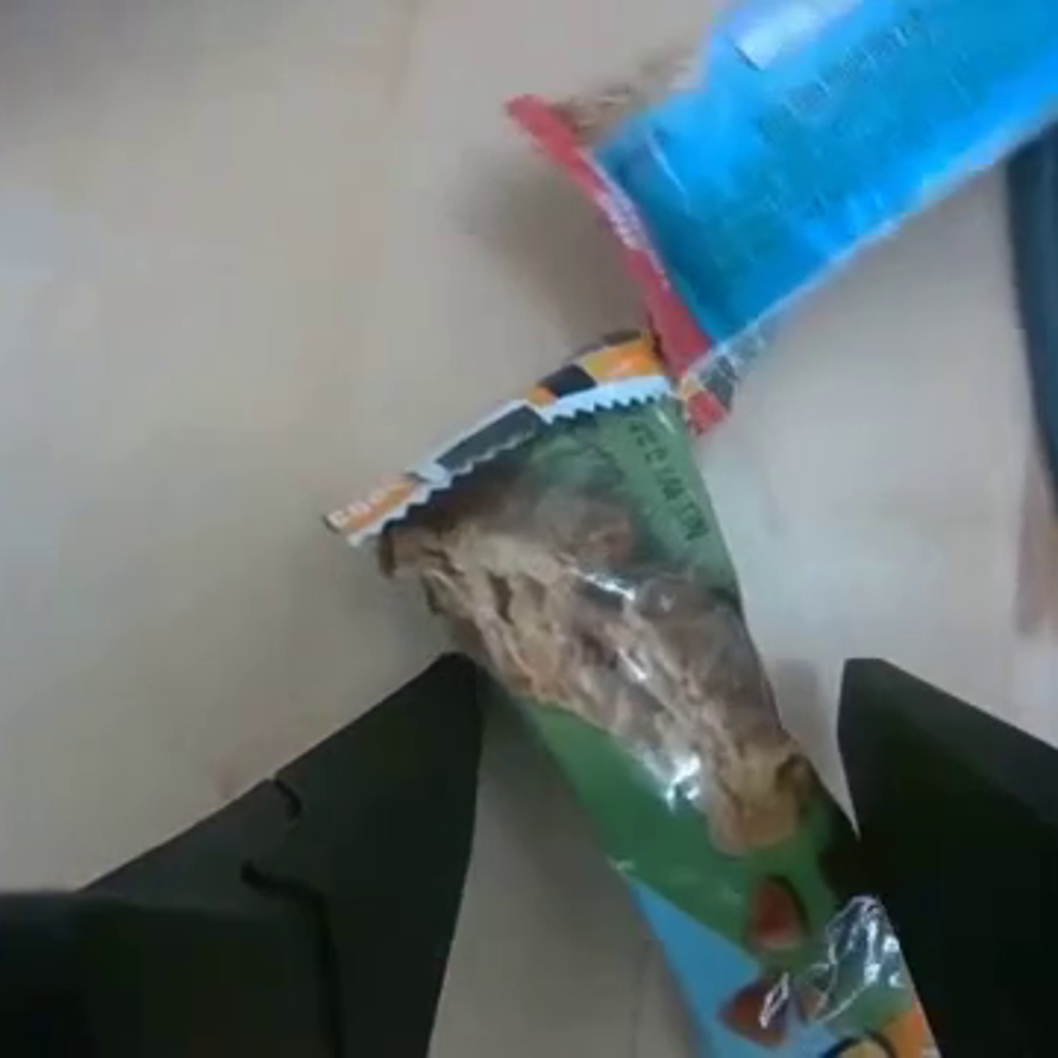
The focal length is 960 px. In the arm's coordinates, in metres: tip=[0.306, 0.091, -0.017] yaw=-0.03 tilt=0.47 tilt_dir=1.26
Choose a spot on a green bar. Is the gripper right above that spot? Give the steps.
Green bar: at (630, 636)
Going straight down, the gripper lands at: (668, 696)
Error right in the picture ≈ -0.007 m
Error up in the picture ≈ 0.008 m
Picture right, in the arm's axes = (cos(yaw), sin(yaw)) = (cos(-0.03), sin(-0.03)) = (1.000, -0.030)
Picture up, in the arm's axes = (-sin(yaw), cos(yaw)) = (0.030, 1.000)
Move = error right * picture right + error up * picture up = -0.007 * (1.000, -0.030) + 0.008 * (0.030, 1.000) = (-0.007, 0.008) m
New position = tip + move = (0.306, 0.091) + (-0.007, 0.008) = (0.299, 0.099) m
Distance to move = sqrt((-0.007)^2 + 0.008^2) = 0.011 m
Lined up (within 0.02 m)? 0.011 < 0.02, so yes
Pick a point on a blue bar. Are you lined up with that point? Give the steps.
Blue bar: at (894, 119)
Going straight down, the gripper lands at: (668, 696)
Error right in the picture ≈ 0.023 m
Error up in the picture ≈ 0.064 m
Picture right, in the arm's axes = (cos(yaw), sin(yaw)) = (cos(-0.03), sin(-0.03)) = (1.000, -0.030)
Picture up, in the arm's axes = (-sin(yaw), cos(yaw)) = (0.030, 1.000)
Move = error right * picture right + error up * picture up = 0.023 * (1.000, -0.030) + 0.064 * (0.030, 1.000) = (0.025, 0.063) m
New position = tip + move = (0.306, 0.091) + (0.025, 0.063) = (0.331, 0.154) m
Distance to move = sqrt(0.025^2 + 0.063^2) = 0.068 m
Lined up (within 0.02 m)? 0.068 >= 0.02, so no
